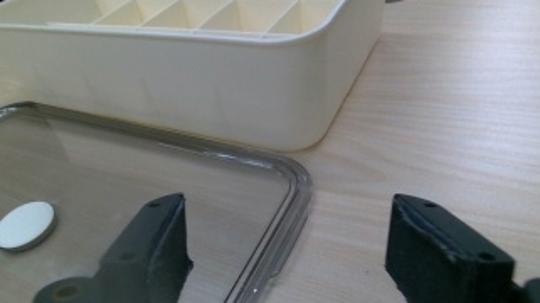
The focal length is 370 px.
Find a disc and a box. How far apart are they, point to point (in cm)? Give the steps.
Disc: pixel (24, 226), depth ≈ 21.4 cm
Box: pixel (219, 88), depth ≈ 21.2 cm
Gap in the image plane ≈ 14.1 cm
Depth gap = 21.4 − 21.2 = 0.2 cm
Straight-line distance = √(gap in the image plane² + depth gap²) = √(14.1² + 0.2²) = 14.1 cm
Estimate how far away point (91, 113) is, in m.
0.296
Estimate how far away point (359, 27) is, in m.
0.239
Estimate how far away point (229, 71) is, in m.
0.200
